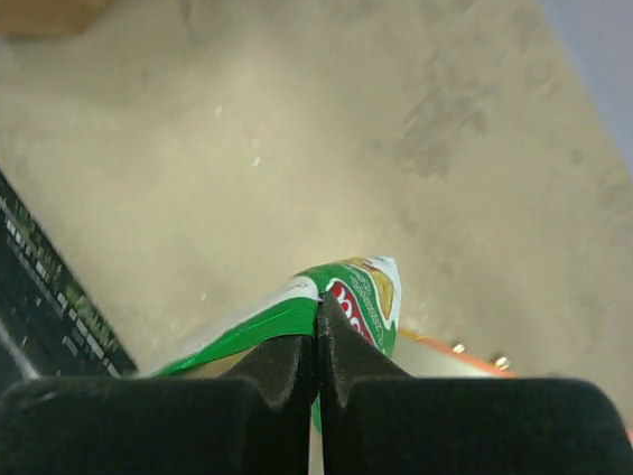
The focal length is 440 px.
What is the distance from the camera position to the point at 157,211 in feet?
1.58

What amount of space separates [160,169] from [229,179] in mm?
74

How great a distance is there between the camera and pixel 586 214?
2.049 ft

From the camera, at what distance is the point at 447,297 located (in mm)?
560

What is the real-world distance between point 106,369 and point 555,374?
1.862 feet

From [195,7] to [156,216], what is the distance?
24.5cm

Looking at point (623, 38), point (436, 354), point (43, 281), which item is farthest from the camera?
point (623, 38)

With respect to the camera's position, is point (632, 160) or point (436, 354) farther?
point (632, 160)

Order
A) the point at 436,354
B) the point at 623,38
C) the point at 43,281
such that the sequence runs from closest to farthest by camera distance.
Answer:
the point at 436,354, the point at 43,281, the point at 623,38

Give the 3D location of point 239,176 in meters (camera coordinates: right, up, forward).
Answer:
(-0.088, 0.069, 0.505)

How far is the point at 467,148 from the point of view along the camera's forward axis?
0.58m

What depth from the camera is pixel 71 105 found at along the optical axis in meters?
0.47

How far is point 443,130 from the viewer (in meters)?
0.58

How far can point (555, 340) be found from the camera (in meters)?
0.60

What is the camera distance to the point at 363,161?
0.54m

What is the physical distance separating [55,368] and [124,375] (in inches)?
2.64

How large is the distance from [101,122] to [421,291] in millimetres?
418

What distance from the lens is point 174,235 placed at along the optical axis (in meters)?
0.48

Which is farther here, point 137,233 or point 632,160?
point 632,160

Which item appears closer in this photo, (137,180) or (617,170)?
(137,180)

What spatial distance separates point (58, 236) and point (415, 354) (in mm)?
375

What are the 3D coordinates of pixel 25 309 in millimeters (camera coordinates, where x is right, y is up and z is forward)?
(-294, -73, 438)

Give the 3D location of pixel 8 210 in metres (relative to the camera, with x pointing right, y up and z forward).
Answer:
(-0.314, 0.028, 0.445)
